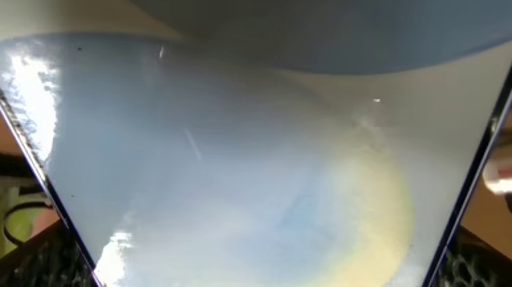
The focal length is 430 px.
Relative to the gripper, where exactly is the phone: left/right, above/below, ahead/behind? You'd move 1 mm to the left, 52 mm up and 15 mm back.
